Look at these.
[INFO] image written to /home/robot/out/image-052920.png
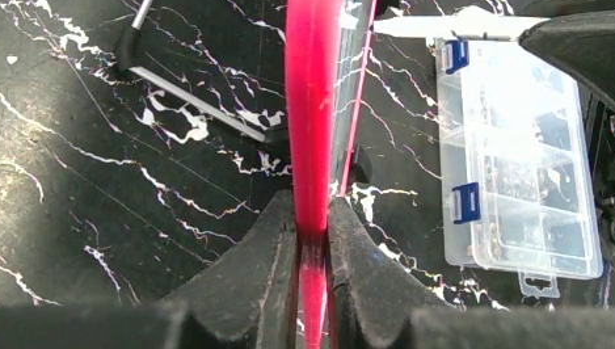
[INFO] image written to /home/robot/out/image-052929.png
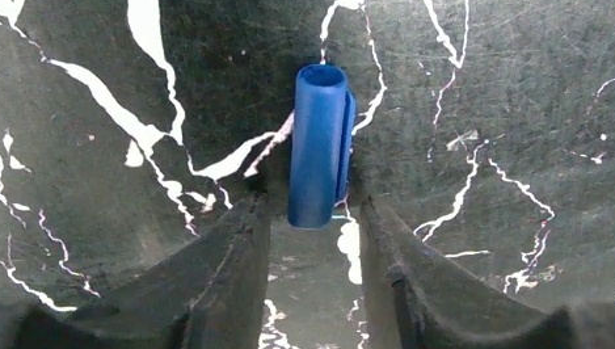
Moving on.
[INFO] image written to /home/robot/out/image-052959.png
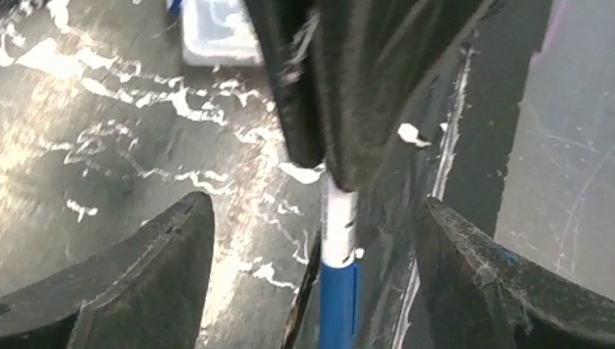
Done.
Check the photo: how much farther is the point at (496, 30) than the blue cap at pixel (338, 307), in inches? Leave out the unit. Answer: 9.8
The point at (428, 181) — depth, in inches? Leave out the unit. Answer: 15.4
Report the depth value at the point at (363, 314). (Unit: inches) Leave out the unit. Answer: 14.1
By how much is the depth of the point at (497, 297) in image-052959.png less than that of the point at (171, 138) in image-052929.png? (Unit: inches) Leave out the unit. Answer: 2.0
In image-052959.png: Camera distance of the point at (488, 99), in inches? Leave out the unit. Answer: 16.6
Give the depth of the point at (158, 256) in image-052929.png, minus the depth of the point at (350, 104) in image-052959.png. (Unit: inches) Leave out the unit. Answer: 1.1
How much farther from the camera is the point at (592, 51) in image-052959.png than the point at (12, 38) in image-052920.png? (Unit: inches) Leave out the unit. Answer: 7.3
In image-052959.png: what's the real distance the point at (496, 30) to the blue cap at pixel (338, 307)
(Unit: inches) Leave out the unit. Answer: 12.8
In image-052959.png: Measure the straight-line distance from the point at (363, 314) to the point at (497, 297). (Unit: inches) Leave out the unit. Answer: 11.2
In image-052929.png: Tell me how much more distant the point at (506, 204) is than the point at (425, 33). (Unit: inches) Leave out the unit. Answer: 1.6
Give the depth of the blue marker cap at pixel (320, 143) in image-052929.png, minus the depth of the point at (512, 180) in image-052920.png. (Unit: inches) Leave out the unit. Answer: -11.2
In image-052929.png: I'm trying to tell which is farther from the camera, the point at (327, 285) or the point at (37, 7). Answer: point at (327, 285)
